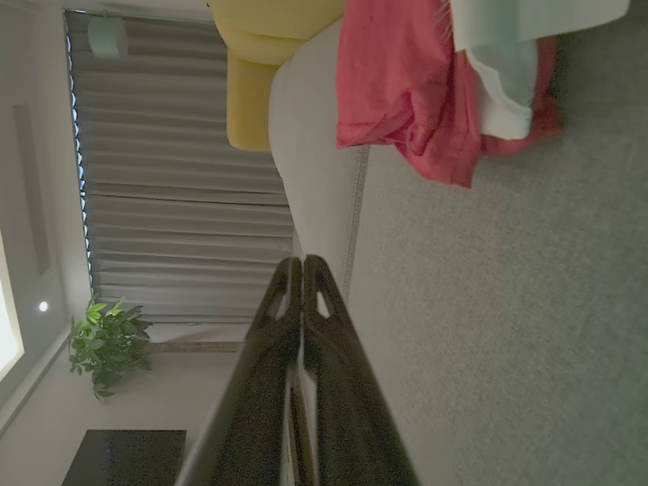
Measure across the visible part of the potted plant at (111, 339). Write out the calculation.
True span ≈ 72.7 cm
Opposite edges: (70, 368), (140, 319)
Span in pixels = √((140 − 70)² + (368 − 319)²) = 85 px
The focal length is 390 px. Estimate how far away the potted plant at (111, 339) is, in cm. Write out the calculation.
Distance from the camera = focal length × true span ÷ span in pixels = 390 × 72.7 ÷ 85 = 333.6 cm
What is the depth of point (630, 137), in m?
0.117
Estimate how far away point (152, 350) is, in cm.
348.8
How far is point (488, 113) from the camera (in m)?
0.150
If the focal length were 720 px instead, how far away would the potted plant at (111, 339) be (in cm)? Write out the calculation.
Distance from the camera = focal length × true span ÷ span in pixels = 720 × 72.7 ÷ 85 = 615.8 cm
